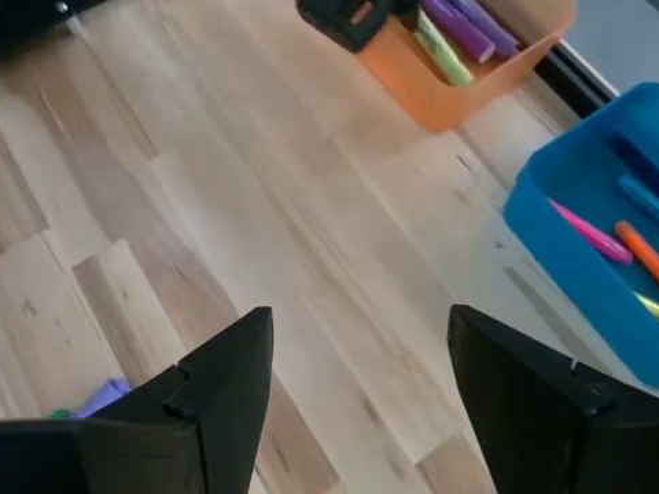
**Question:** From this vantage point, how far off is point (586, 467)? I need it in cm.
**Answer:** I'd say 5.9 cm.

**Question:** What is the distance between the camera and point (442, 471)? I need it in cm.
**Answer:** Its depth is about 28.8 cm.

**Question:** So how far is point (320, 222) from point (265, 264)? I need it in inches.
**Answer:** 2.1 in or so.

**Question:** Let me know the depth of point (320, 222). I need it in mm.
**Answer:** That's 342 mm.

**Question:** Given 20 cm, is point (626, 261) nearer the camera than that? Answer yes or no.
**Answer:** No

